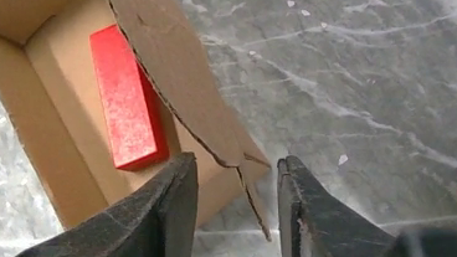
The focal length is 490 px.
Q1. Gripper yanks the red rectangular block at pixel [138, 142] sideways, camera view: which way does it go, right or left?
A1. Right.

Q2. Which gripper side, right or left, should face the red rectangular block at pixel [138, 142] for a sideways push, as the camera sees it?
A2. Left.

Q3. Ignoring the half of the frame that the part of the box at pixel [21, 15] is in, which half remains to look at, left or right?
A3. Right.

